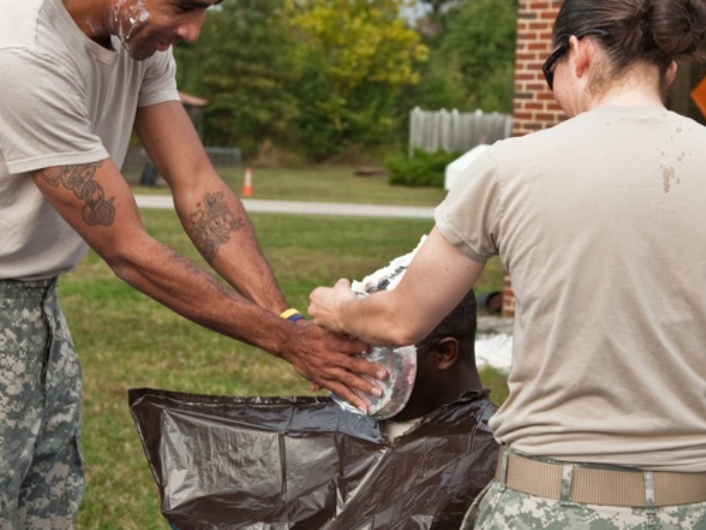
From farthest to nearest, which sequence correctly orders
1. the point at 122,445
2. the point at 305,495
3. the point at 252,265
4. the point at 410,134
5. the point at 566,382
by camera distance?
the point at 410,134
the point at 122,445
the point at 252,265
the point at 305,495
the point at 566,382

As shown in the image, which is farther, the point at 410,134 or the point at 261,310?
the point at 410,134

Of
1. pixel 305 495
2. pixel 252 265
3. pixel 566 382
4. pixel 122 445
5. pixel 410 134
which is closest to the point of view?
pixel 566 382

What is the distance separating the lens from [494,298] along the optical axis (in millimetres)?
11444

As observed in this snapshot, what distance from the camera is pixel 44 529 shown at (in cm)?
340

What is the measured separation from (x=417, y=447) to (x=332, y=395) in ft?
0.84

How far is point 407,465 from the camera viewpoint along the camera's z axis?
9.66 ft

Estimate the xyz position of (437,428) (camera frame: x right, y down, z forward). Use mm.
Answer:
(194, 378, 3033)

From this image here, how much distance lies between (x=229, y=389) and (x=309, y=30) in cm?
3829

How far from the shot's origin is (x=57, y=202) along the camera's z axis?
9.76 feet

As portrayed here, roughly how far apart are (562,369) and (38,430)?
4.99ft

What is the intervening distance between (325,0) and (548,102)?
124 ft

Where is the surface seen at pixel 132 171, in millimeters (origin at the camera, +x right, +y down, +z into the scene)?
(-5402, -2278, 32686)

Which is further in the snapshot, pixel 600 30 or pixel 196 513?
pixel 196 513

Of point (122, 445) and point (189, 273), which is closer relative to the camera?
point (189, 273)

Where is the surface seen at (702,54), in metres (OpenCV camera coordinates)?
(0.64, -0.39, 2.40)

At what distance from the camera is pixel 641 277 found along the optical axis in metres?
2.18

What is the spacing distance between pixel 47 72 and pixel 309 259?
1268cm

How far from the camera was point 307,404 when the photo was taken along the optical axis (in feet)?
10.6

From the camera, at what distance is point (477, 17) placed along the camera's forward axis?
4990cm

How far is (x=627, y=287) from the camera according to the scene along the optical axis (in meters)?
2.19

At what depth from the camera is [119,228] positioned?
3.03 metres

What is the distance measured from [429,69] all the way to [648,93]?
4831 centimetres
